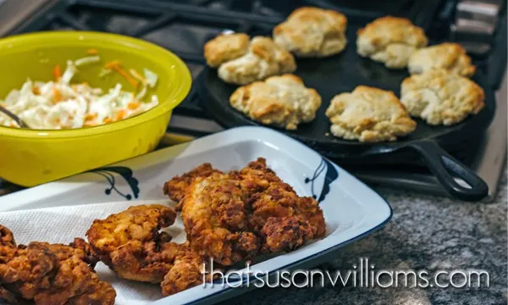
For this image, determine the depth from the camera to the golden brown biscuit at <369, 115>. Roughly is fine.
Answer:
94 centimetres
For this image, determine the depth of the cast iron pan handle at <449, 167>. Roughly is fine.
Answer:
87 centimetres
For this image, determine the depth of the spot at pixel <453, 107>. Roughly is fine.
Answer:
97 centimetres
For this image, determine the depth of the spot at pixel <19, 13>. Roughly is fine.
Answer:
116 centimetres
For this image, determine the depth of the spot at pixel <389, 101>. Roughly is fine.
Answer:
96 centimetres
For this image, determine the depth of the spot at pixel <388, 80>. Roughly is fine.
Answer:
106 centimetres
